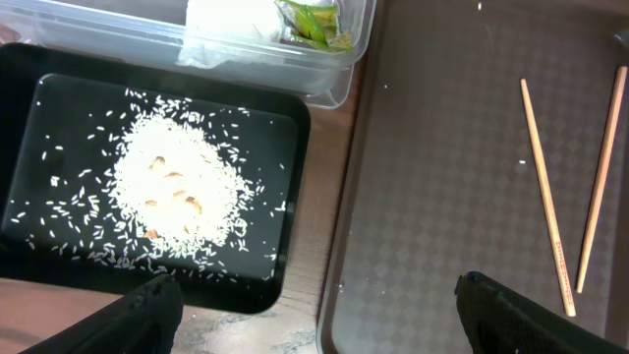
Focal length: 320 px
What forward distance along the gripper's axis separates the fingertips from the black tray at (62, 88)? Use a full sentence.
Looking down the gripper's axis, the fingertips are behind the black tray at (62, 88) by 23.6 cm.

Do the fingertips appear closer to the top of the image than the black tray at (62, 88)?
No.

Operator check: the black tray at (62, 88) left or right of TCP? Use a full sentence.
To bring the tool in line with the black tray at (62, 88), nudge it left.

